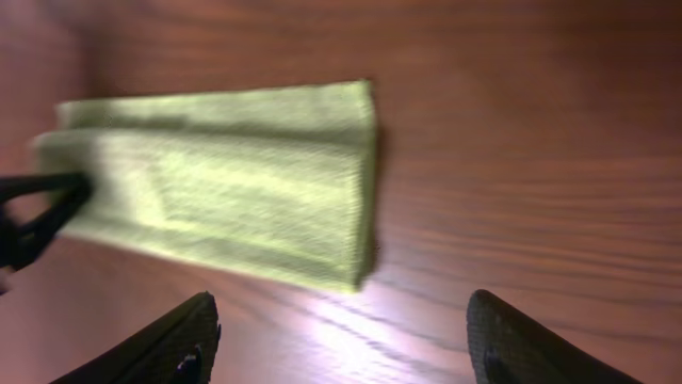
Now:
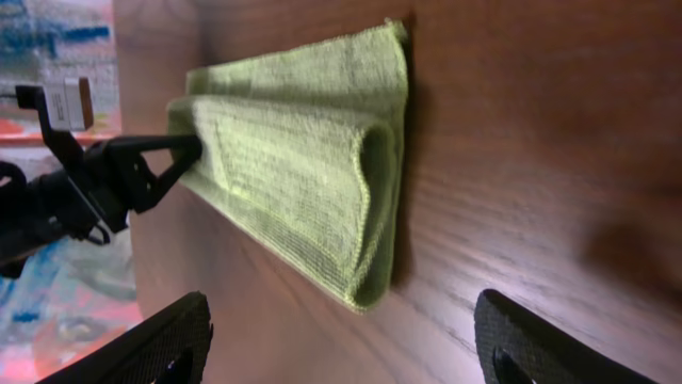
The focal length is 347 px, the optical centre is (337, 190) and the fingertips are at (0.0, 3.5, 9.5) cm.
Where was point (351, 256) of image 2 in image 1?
[346, 255]
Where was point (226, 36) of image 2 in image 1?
[132, 69]
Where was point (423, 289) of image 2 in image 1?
[394, 270]
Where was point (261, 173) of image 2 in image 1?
[217, 203]
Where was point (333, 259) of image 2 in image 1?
[326, 262]
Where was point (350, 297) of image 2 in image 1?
[351, 286]
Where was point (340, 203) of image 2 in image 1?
[328, 216]
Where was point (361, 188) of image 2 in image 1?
[357, 200]
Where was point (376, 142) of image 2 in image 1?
[366, 166]
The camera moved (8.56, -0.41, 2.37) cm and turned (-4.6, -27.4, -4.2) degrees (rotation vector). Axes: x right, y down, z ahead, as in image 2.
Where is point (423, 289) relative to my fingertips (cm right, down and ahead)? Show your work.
Same point in image 1: (394, 270)
Lens distortion: small
With the camera's turn undone = (394, 270) rotated by (4.6, 27.4, 4.2) degrees = (586, 267)
Shift in x = 586 - 423 = 163 px
Pixels from centre = 586 - 337 = 249 px
Depth = (focal length * move right - pixels from centre * move ahead) / shift = (347 * 8.56 - 249 * 2.37) / 163 = (2970.32 - 590.13) / 163 = 2380.19 / 163 = 14.6 cm
Right of the camera = (x - centre x) * depth / focal length = (423 - 337) * 14.6 / 347 = 3.6 cm
Down from the camera = (y - centre y) * depth / focal length = (289 - 190) * 14.6 / 347 = 4.2 cm
Offset = (right, down, depth) - fingertips = (3.6, 4.2, 14.6) - (0.0, 3.5, 9.5) = (3.6, 0.7, 5.1) cm
Would the fingertips close on that exact spot? no
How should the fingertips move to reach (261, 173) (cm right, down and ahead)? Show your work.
Same point in image 1: (217, 203)
Lens distortion: small
With the camera's turn undone = (217, 203) rotated by (4.6, 27.4, 4.2) degrees = (388, 172)
Shift in x = 388 - 261 = 127 px
Pixels from centre = 388 - 337 = 51 px
Depth = (focal length * move right - pixels from centre * move ahead) / shift = (347 * 8.56 - 51 * 2.37) / 127 = (2970.32 - 120.87) / 127 = 2849.45 / 127 = 22.4 cm
Right of the camera = (x - centre x) * depth / focal length = (261 - 337) * 22.4 / 347 = -4.9 cm
Down from the camera = (y - centre y) * depth / focal length = (173 - 190) * 22.4 / 347 = -1.1 cm
Offset = (right, down, depth) - fingertips = (-4.9, -1.1, 22.4) - (0.0, 3.5, 9.5) = (-4.9, -4.6, 12.9) cm
Would the fingertips close on that exact spot? no
